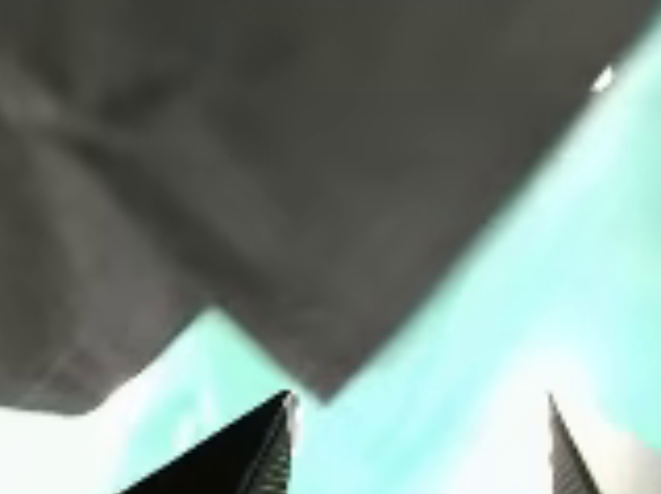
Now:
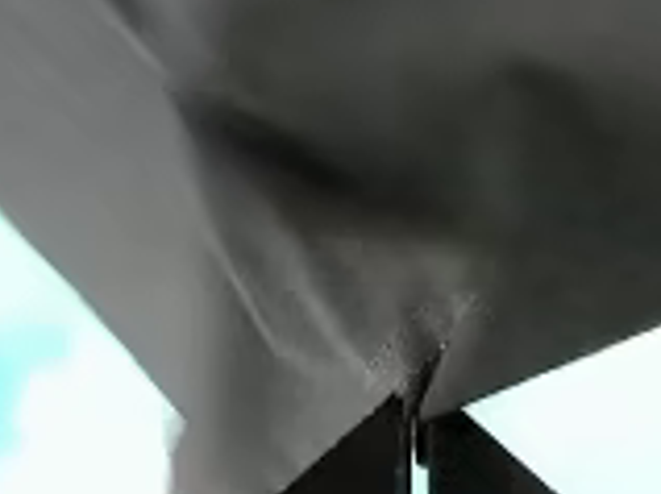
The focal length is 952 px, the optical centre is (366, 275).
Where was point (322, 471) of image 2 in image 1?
on the gripper
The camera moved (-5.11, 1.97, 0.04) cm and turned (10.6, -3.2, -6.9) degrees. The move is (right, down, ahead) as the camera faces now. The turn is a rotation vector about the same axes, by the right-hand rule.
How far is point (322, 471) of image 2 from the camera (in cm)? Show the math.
Same point in image 1: it moves with the camera, so can't triangulate
Estimated depth ~ 13.0 cm
